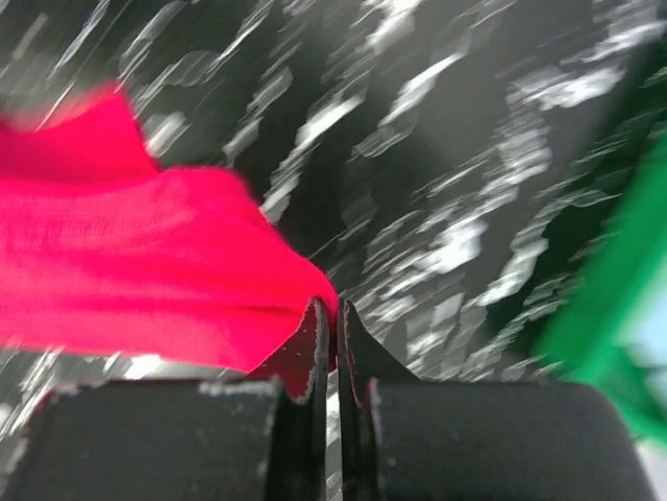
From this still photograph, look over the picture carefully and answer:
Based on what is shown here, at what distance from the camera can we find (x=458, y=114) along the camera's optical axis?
11.02 inches

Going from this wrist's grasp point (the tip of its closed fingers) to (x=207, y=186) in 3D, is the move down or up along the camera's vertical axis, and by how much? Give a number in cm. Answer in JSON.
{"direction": "up", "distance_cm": 6.1}

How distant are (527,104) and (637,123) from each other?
0.096m

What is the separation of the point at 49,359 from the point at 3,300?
0.046 meters

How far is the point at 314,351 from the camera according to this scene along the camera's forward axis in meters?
0.096

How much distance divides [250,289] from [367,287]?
8.6 cm

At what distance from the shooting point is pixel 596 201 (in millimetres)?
313

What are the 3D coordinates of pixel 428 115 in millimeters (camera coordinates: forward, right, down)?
(276, 62, -94)

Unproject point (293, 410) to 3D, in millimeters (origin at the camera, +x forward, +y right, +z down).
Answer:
(42, -5, 16)

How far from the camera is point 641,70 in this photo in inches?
11.87

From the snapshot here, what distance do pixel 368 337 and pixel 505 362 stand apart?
0.849 feet

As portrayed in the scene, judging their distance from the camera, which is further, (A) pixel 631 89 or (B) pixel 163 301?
(A) pixel 631 89

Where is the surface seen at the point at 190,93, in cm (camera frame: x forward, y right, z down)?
(24.5, -8.9, -9.7)

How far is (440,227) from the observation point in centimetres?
29.2

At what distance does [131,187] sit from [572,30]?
315 millimetres

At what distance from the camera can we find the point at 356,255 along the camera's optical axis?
283mm

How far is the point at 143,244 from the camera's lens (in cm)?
24.1

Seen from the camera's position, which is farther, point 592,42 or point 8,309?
point 592,42

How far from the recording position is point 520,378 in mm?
328

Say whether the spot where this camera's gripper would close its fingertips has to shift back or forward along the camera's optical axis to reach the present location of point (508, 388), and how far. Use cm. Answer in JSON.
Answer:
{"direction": "back", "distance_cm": 11.5}

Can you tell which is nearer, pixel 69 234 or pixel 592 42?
pixel 69 234

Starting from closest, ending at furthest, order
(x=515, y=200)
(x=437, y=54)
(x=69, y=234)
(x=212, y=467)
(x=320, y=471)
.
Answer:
1. (x=212, y=467)
2. (x=320, y=471)
3. (x=69, y=234)
4. (x=437, y=54)
5. (x=515, y=200)

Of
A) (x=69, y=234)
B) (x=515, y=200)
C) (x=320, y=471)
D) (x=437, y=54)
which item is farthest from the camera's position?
(x=515, y=200)

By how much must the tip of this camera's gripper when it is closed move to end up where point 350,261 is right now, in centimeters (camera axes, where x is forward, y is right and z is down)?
(13.4, 1.1, -1.5)

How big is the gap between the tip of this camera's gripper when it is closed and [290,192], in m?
0.135

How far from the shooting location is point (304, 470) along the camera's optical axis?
0.061 m

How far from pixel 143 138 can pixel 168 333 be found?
0.120 m
